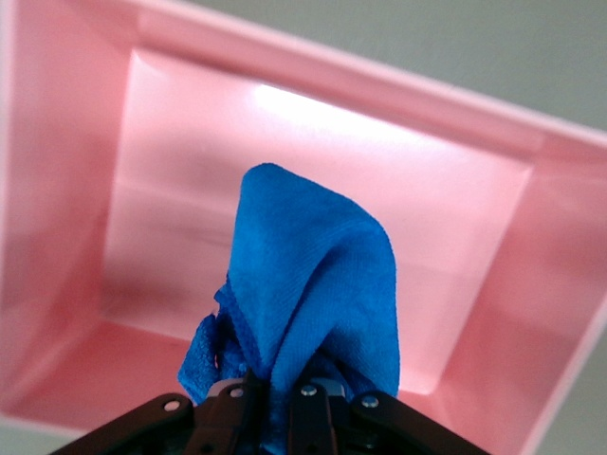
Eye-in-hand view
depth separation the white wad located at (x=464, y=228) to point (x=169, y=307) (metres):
Can't see any white wad.
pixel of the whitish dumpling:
No whitish dumpling in this image.
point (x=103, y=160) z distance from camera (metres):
0.252
